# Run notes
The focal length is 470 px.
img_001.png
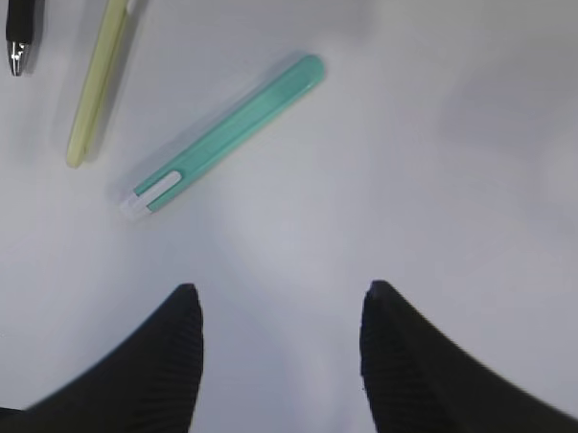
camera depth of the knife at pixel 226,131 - 24.1 centimeters
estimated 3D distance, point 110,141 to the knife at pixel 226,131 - 6.2 centimeters
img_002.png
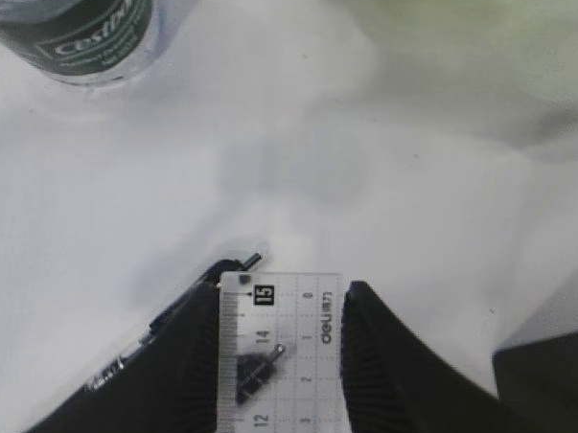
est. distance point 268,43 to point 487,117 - 11.2 centimeters
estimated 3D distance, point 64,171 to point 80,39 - 8.0 centimeters
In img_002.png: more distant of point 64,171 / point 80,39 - Point 64,171
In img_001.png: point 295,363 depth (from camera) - 29.1 centimeters
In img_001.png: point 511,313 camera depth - 29.1 centimeters
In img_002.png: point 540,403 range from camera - 19.6 centimeters
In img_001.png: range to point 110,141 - 24.6 centimeters
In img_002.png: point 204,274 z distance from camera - 21.6 centimeters
